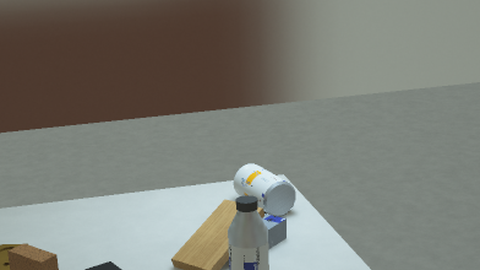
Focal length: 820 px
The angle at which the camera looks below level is 17 degrees.
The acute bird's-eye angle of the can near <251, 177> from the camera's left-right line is 62 degrees.
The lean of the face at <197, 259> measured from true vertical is 69 degrees.
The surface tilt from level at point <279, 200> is 90 degrees.
